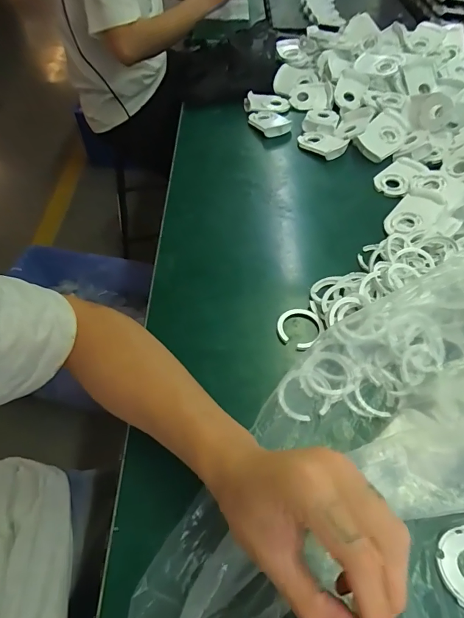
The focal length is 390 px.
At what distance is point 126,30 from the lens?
91.5 cm

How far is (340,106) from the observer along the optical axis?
2.407 ft

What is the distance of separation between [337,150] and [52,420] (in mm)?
1000

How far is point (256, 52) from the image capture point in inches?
32.74

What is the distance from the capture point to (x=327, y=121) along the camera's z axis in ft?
2.315

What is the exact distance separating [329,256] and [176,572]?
378mm

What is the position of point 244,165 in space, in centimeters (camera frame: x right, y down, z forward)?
(2.0, -23.4, 63.1)

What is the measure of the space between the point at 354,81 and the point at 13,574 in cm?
91.9

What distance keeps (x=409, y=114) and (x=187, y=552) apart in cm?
72.2

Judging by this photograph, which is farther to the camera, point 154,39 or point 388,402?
point 154,39

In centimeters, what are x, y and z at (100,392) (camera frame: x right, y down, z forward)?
(-11.4, 7.3, 33.7)

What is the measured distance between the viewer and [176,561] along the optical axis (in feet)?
0.954

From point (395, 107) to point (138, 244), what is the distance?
1337 mm

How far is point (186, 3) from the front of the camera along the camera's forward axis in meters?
1.025

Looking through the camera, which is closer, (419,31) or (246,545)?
(246,545)

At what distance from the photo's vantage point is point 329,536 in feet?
0.632

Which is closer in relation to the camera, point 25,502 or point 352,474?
point 352,474

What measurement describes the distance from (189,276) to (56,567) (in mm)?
348

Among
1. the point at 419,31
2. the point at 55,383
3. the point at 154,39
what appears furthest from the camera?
the point at 55,383

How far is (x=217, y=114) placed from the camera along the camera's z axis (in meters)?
0.736

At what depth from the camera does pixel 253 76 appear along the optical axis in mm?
781

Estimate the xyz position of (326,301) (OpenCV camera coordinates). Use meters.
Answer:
(0.106, -0.009, 0.436)

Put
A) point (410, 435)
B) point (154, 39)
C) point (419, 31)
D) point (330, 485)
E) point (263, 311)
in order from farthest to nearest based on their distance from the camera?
1. point (154, 39)
2. point (419, 31)
3. point (263, 311)
4. point (410, 435)
5. point (330, 485)
